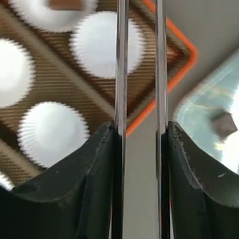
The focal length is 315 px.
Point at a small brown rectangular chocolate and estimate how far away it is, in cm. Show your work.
Position in the image: (67, 0)
Endpoints: (48, 1), (83, 1)
Span in the image = 83 − 48 = 35 px
Actual span ≈ 3.7 cm
Depth = focal length × actual span / span in the image = 315 × 3.7 / 35 = 33.3 cm
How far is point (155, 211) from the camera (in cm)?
40.3
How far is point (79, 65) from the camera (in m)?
0.339
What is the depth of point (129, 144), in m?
0.386
